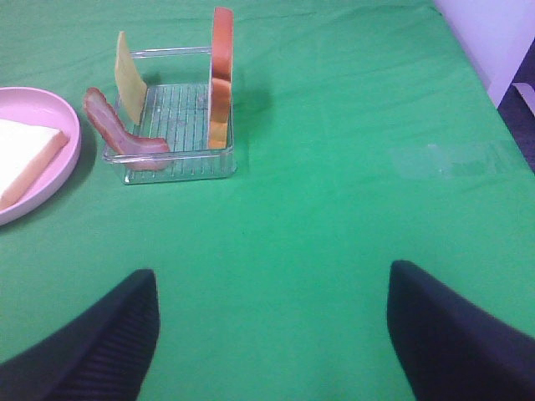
How far would the fingers have to move in a straight line to touch the bacon strip seen at x=101, y=113? In centimeters, please. 36
How far would the fingers have to move in a straight line to touch the cheese seen at x=28, y=146? In centimeters, please. 44
